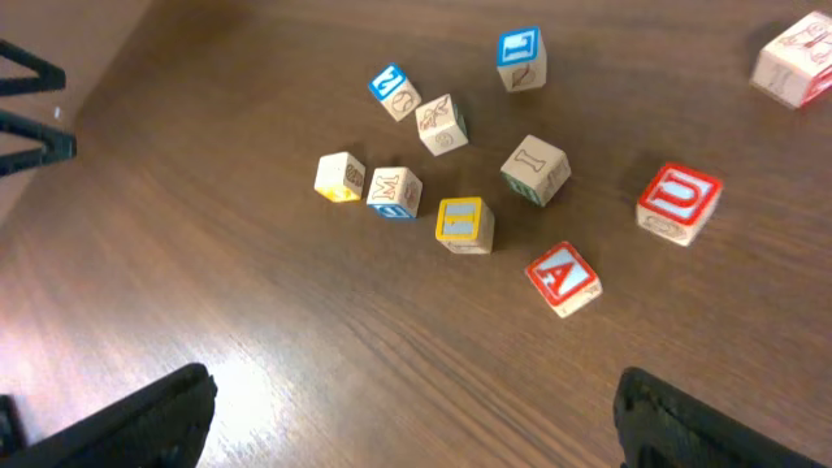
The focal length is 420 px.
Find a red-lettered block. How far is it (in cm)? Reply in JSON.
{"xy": [680, 196], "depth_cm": 22.5}
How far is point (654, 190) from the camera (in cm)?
23.3
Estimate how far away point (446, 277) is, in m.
0.306
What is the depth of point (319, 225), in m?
0.384
